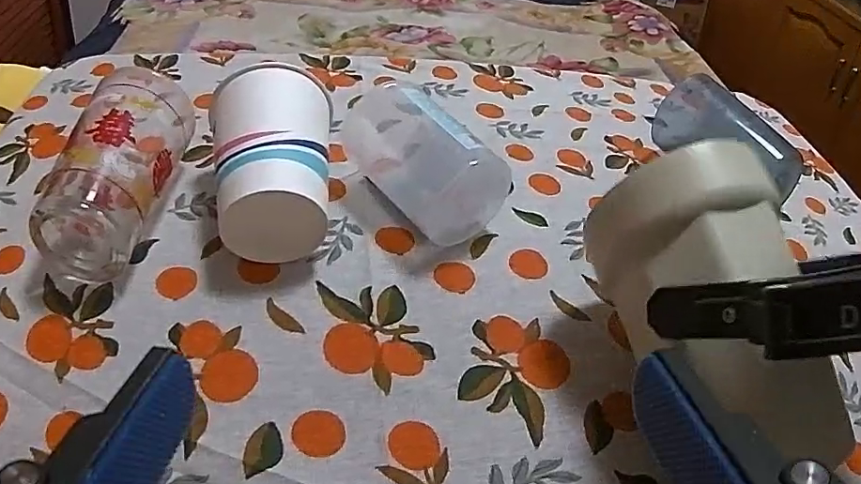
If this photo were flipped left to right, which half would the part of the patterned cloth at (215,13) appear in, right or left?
right
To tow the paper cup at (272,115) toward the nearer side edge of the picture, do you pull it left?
yes
